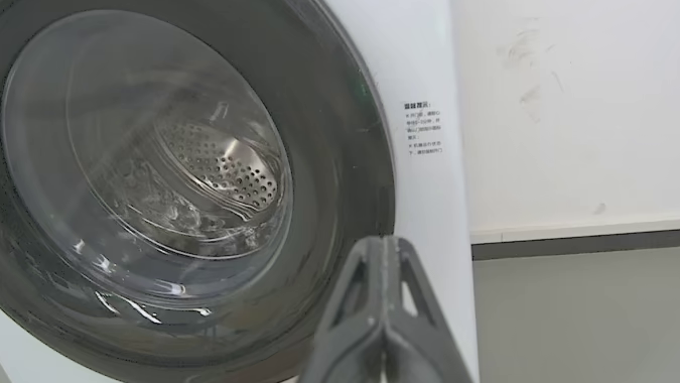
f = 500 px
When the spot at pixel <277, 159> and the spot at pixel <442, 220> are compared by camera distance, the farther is the spot at pixel <277, 159>.
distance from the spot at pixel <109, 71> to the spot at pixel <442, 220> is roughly 14.0 in
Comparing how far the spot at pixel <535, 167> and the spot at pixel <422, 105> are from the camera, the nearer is the spot at pixel <422, 105>.
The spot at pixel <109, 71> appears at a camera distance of 20.0 in.
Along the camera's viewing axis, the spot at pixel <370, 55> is 16.2 in out.
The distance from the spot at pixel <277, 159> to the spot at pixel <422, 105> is 6.9 in.
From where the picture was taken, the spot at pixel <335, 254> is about 17.6 in away.
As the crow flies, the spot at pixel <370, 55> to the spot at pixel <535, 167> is 28.4 in.
